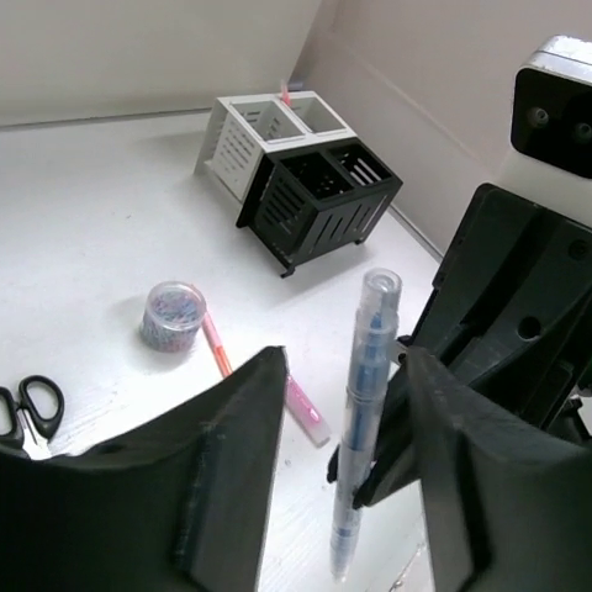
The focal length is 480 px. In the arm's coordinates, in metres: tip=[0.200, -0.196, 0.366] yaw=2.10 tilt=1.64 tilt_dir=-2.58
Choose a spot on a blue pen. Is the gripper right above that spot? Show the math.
Blue pen: at (364, 408)
Spot straight below the gripper: below the picture
Error right in the picture ≈ -0.001 m
Error up in the picture ≈ -0.028 m, ignoring height (the point only appears above the landing spot because of the viewpoint)
Picture right, in the arm's axes = (cos(yaw), sin(yaw)) = (cos(2.10), sin(2.10)) = (-0.505, 0.863)
Picture up, in the arm's axes = (-sin(yaw), cos(yaw)) = (-0.863, -0.505)
Move = error right × picture right + error up × picture up = -0.001 × (-0.505, 0.863) + (-0.028) × (-0.863, -0.505) = (0.025, 0.013) m
Goal = tip + move = (0.200, -0.196) + (0.025, 0.013) = (0.225, -0.183) m
Distance to move = √(0.025² + 0.013²) = 0.028 m
Lined up (within 0.02 m)? 0.028 ≥ 0.02, so no
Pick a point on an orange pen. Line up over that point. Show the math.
Orange pen: at (216, 349)
Spot straight below the gripper: below the picture
Error right in the picture ≈ -0.007 m
Error up in the picture ≈ 0.243 m
Picture right, in the arm's axes = (cos(yaw), sin(yaw)) = (cos(2.10), sin(2.10)) = (-0.505, 0.863)
Picture up, in the arm's axes = (-sin(yaw), cos(yaw)) = (-0.863, -0.505)
Move = error right × picture right + error up × picture up = -0.007 × (-0.505, 0.863) + 0.243 × (-0.863, -0.505) = (-0.206, -0.129) m
Goal = tip + move = (0.200, -0.196) + (-0.206, -0.129) = (-0.006, -0.325) m
Distance to move = √((-0.206)² + (-0.129)²) = 0.243 m
Lined up to begin with (within 0.02 m)? 0.243 ≥ 0.02, so no
